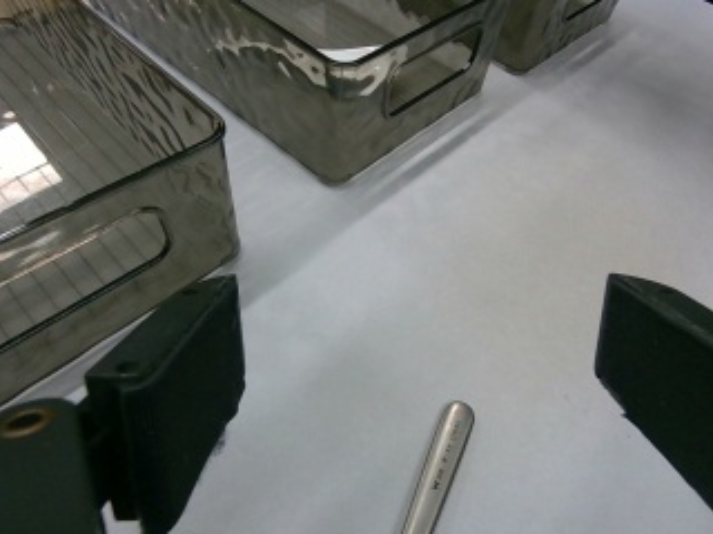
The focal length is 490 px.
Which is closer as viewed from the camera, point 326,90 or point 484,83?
point 326,90

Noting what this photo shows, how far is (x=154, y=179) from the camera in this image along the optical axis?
170mm

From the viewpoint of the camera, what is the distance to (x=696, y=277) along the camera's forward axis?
25.4cm

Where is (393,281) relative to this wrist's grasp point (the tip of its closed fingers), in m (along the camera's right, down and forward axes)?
(0.002, 0.000, 0.126)

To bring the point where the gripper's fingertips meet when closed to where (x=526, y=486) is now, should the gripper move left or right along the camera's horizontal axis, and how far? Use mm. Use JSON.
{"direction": "right", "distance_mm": 52}

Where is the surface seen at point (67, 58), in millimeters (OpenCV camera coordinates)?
(-166, -120, 287)

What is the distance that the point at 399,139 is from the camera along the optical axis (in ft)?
0.939

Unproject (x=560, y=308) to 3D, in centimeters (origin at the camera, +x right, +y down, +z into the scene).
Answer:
(10.2, 2.1, 23.6)

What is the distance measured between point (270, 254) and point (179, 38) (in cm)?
15.3

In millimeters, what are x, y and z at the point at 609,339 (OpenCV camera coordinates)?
(49, 14, 91)

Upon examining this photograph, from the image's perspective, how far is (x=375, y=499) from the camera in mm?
181

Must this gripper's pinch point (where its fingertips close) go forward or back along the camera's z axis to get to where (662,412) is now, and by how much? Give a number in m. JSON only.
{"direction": "back", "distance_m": 0.035}

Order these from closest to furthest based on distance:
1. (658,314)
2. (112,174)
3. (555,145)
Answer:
(658,314), (112,174), (555,145)

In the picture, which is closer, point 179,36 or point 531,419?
point 531,419

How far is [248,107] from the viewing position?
28.2 cm

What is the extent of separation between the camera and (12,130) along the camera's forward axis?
0.276 m

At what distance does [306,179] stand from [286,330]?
9.6 centimetres

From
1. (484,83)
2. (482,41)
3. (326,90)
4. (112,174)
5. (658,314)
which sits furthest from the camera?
(484,83)

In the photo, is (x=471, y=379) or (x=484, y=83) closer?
(x=471, y=379)

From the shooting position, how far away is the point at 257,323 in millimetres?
220

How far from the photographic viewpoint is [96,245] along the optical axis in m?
0.234

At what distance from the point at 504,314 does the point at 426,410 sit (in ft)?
0.210

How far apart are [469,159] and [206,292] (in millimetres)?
240

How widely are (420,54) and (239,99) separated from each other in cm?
10.9

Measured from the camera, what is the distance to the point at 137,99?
0.234 metres

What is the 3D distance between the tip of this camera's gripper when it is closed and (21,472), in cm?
8.0

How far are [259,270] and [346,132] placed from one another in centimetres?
8.0
